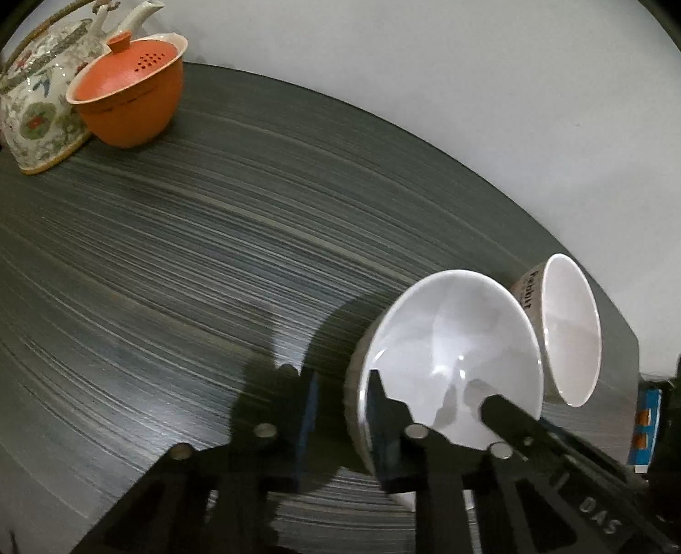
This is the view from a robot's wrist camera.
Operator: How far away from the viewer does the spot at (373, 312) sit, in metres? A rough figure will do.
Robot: 0.17
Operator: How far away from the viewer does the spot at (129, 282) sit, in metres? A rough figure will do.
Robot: 0.13
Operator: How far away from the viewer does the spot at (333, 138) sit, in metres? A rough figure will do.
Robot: 0.21
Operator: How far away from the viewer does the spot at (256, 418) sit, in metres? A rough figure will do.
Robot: 0.13
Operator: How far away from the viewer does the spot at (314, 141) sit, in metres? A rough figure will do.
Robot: 0.20
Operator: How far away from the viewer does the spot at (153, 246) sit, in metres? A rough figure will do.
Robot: 0.14
